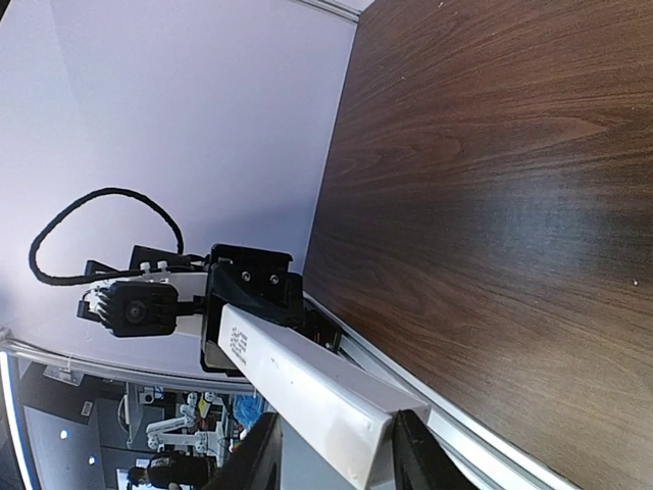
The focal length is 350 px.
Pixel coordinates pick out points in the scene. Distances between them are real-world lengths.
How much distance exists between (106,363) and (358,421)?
0.83 m

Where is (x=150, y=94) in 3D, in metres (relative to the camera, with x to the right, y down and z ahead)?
(-0.407, -0.333, 0.658)

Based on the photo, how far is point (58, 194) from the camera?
1.973ft

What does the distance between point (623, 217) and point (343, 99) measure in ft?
2.19

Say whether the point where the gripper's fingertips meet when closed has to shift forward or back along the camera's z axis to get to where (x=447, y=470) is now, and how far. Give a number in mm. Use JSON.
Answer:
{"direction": "back", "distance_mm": 33}

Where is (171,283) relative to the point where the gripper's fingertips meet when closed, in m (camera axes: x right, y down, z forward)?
(-0.120, -0.024, 0.147)

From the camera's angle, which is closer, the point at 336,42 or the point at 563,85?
the point at 563,85

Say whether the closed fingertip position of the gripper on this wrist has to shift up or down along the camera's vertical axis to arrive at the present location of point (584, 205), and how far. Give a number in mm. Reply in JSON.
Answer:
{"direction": "up", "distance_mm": 83}

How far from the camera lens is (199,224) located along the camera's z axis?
0.73m

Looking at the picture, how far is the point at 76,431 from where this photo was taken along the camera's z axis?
367.8cm

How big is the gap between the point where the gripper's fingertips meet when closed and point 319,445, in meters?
0.02

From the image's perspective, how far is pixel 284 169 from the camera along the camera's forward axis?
0.79 metres

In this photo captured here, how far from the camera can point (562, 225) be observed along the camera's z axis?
0.776ft

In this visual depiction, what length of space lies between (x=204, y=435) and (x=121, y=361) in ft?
2.39

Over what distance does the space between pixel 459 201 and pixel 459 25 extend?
259 millimetres

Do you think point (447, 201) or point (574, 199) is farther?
point (447, 201)

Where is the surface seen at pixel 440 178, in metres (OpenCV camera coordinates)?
(0.130, -0.077, 0.395)

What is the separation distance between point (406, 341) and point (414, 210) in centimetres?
16.4

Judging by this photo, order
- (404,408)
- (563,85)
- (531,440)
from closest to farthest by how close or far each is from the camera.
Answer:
(404,408), (531,440), (563,85)

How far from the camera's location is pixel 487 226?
316 millimetres

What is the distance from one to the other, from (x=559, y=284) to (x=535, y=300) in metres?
0.03

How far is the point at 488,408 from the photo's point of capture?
0.27 metres

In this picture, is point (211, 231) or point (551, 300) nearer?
point (551, 300)

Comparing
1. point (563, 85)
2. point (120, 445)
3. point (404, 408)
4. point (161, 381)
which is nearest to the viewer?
point (404, 408)

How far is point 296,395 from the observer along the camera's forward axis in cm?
12.2

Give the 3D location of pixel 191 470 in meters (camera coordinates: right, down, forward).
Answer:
(-1.356, 2.201, 2.666)

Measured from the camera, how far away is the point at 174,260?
11.27 inches
